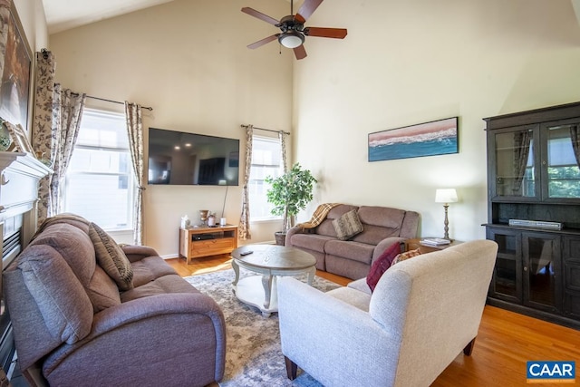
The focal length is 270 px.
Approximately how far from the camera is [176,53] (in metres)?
4.72

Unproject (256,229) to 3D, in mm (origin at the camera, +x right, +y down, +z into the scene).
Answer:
(-712, 780, 5871)

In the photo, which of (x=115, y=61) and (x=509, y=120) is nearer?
(x=509, y=120)

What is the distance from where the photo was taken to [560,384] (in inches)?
71.3

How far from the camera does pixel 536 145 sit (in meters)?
2.78

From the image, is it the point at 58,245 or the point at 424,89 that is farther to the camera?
the point at 424,89

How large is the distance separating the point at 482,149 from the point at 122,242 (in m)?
5.31

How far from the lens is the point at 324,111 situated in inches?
219

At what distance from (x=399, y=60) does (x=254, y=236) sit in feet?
13.8

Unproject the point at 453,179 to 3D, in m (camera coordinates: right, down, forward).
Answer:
(2.23, -0.19, 3.72)

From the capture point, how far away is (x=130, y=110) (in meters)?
4.25

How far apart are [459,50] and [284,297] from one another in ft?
13.0

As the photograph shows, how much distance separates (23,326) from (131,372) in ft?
1.80

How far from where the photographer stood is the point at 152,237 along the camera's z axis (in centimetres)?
457

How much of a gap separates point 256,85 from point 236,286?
4202 mm

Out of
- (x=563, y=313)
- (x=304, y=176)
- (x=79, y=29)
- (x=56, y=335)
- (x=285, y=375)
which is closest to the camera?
(x=56, y=335)

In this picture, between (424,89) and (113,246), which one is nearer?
(113,246)

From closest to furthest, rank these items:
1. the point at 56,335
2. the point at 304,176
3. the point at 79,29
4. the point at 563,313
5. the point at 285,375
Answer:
the point at 56,335, the point at 285,375, the point at 563,313, the point at 79,29, the point at 304,176

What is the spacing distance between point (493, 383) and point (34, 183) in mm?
3810

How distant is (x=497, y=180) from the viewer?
3.04m

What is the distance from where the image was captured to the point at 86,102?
397 cm

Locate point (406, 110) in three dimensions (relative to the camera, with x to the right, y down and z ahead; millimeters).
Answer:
(1805, -1292, 4227)

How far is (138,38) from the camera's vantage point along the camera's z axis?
14.3ft
